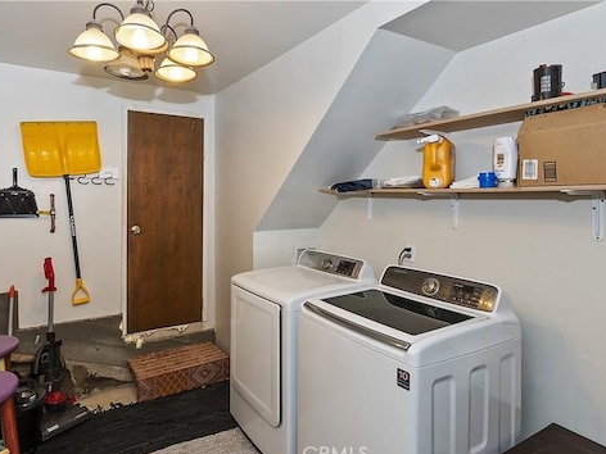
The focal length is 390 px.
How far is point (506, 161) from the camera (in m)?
1.697
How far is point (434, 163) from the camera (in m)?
1.992
